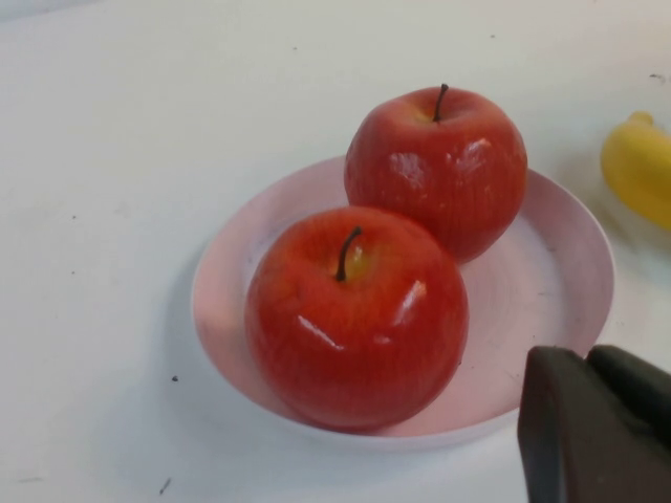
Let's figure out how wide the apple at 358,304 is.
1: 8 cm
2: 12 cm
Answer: 1: 8 cm
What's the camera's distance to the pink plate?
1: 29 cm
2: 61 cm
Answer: 1: 29 cm
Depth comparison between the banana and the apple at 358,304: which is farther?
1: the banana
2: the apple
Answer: 1: the banana
